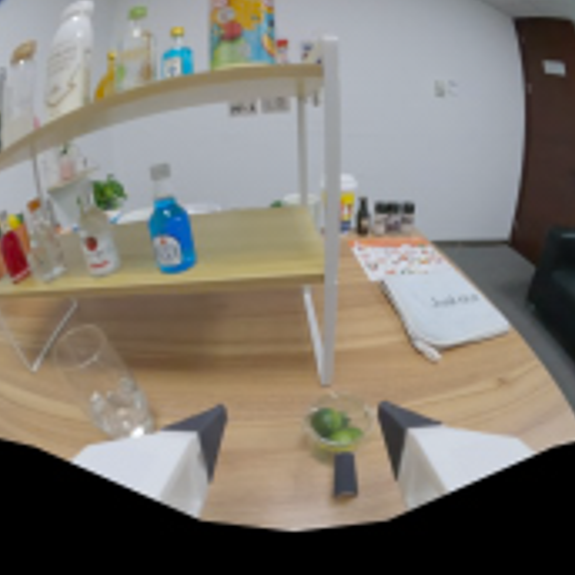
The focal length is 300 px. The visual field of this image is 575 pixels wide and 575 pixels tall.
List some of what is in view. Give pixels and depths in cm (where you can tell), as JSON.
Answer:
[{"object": "two-level wooden shelf", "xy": [239, 249], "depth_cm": 29.9}, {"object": "blue bottle", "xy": [172, 235], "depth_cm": 24.0}, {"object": "tall colourful can", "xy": [242, 21]}, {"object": "brown door", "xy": [556, 135]}, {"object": "wooden table", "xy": [255, 346], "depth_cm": 40.3}, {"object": "empty clear glass", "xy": [98, 379]}]

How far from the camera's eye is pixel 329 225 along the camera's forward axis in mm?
224

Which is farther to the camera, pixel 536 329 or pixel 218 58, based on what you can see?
pixel 536 329

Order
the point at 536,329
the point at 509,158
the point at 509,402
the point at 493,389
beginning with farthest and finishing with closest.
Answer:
1. the point at 509,158
2. the point at 536,329
3. the point at 493,389
4. the point at 509,402

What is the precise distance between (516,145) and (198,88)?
2.924 m

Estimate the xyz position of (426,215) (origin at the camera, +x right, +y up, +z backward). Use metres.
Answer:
(1.142, 0.581, -2.166)

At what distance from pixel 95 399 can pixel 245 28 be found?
326mm

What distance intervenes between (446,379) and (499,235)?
278.8cm

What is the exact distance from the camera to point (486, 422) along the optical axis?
0.835 ft

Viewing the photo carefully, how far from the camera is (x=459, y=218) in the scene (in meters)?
2.190

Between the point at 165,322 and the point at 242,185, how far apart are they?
1.712 m

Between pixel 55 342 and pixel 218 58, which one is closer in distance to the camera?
pixel 218 58

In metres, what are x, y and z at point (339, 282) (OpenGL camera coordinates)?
(0.095, 0.009, -0.535)

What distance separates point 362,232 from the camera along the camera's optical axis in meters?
0.713

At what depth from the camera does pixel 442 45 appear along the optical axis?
137.1cm

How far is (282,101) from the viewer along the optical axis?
166.1 cm

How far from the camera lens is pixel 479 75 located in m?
1.477

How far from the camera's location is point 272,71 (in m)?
0.161
